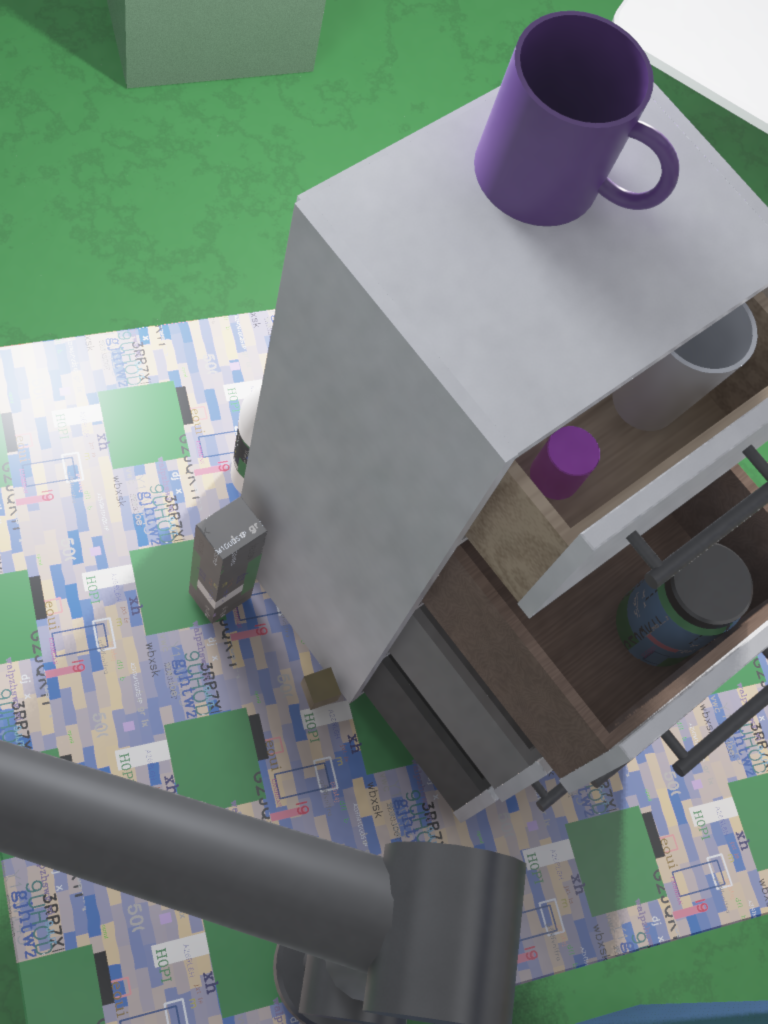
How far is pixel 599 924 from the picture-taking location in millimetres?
1193

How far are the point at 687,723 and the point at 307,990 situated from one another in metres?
0.497

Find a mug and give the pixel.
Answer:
[555, 149]

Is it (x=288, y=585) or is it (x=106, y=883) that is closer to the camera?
(x=106, y=883)

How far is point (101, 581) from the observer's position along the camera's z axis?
4.038 feet

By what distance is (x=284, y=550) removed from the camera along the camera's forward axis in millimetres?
1127

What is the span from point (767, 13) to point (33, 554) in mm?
1590

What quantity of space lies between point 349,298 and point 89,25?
1.965 metres

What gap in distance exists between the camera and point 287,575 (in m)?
1.163

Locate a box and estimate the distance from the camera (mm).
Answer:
[226,559], 1068 mm

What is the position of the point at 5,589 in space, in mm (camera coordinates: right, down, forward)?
(-358, 73, 1212)

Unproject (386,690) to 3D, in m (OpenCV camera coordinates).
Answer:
(0.002, 0.162, 1.163)

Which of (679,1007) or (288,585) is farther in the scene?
(679,1007)

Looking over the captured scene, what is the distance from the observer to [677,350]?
34.21 inches

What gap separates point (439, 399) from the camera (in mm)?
721

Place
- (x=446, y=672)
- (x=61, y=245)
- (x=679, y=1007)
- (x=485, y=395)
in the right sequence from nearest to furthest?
1. (x=485, y=395)
2. (x=446, y=672)
3. (x=679, y=1007)
4. (x=61, y=245)

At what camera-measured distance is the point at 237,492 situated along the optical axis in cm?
128.8

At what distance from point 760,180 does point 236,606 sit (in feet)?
5.910

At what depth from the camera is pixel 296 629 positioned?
4.064ft
